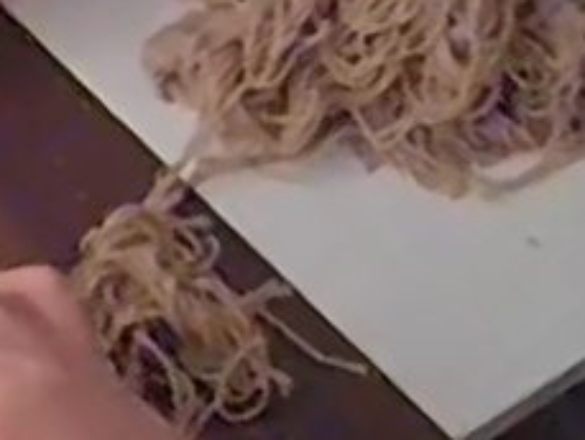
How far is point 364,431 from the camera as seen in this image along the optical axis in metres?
0.617

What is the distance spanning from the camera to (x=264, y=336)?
0.625m

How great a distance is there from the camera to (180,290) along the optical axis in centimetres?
60.9

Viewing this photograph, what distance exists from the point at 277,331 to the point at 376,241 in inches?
3.48

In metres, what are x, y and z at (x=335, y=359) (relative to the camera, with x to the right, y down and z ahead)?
(0.017, 0.057, 0.633)

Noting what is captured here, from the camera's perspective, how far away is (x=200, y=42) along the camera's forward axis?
71.7 centimetres

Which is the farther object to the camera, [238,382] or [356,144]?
[356,144]

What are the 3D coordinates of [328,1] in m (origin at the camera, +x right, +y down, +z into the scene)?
(0.016, -0.102, 0.716)

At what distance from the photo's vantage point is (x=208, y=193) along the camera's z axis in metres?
0.703

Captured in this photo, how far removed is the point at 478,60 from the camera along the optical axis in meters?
0.712

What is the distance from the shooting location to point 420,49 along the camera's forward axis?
0.706 m

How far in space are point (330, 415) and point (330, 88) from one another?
0.542 feet

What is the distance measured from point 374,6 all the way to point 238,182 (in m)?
0.101

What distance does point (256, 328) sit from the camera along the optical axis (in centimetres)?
62.4

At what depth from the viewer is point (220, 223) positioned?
0.690 m

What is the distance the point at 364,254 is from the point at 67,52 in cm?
19.2

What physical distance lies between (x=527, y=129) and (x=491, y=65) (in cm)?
3.7

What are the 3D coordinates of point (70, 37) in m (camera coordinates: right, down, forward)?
(-0.114, -0.094, 0.779)

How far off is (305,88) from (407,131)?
5.3cm
